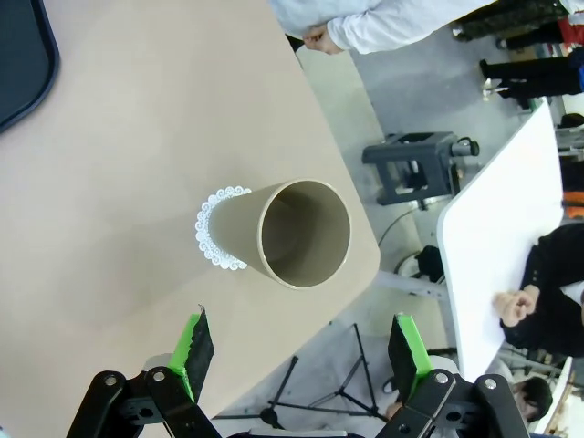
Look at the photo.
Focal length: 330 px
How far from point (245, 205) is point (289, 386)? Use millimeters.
approx. 1428 millimeters
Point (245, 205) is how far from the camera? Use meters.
approx. 0.270 meters
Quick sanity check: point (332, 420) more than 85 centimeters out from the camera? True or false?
true
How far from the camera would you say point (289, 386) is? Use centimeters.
approx. 147.5 centimeters
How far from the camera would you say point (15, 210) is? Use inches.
approx. 10.0 inches
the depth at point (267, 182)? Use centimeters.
approx. 40.7 centimeters
